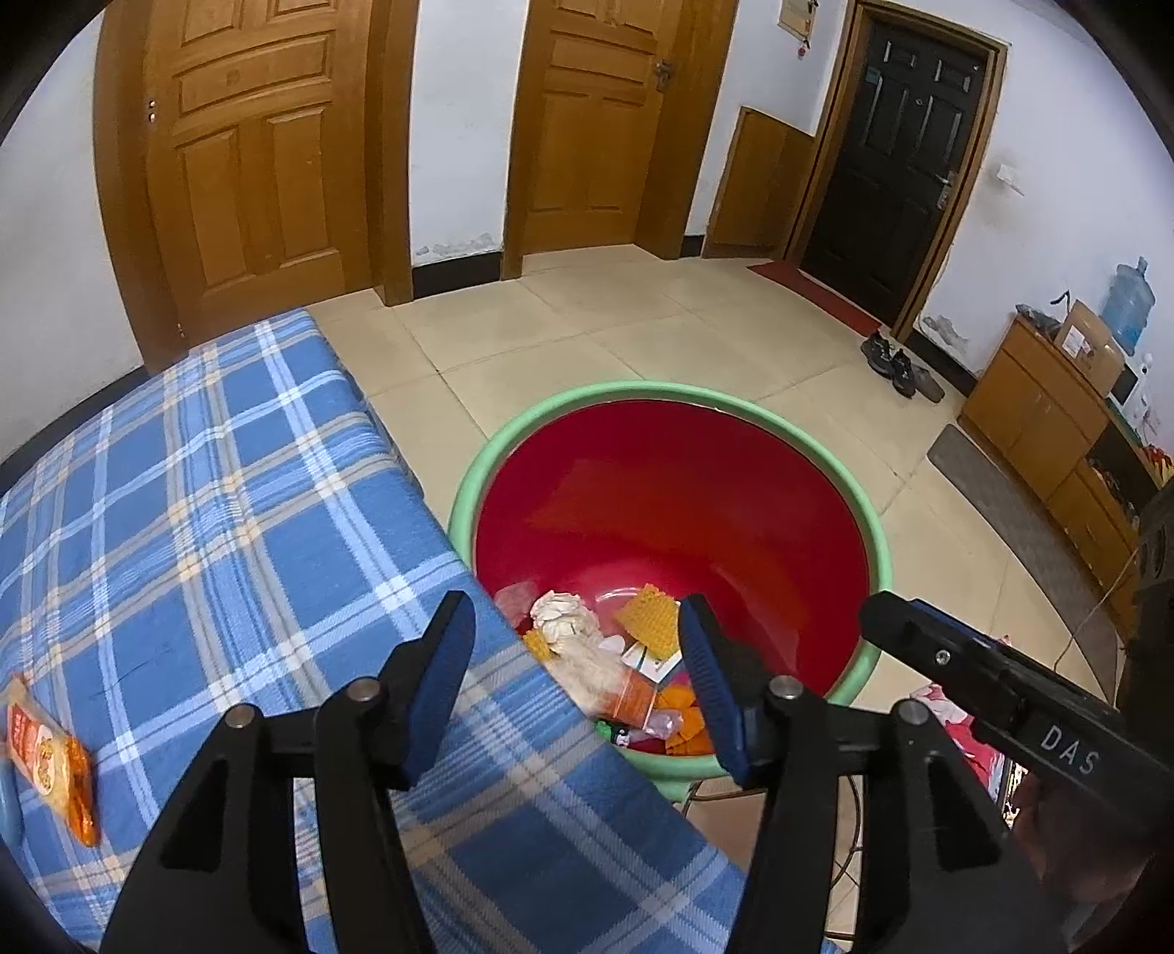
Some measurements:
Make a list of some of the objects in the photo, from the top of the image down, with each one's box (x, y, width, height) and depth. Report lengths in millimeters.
1. red door mat: [749, 261, 131, 76]; 2227 mm
2. black shoe: [861, 331, 33, 48]; 1591 mm
3. black shoe: [892, 350, 24, 48]; 1490 mm
4. red and green trash bin: [449, 381, 442, 420]; 356 mm
5. crumpled white tissue: [530, 590, 72, 62]; 394 mm

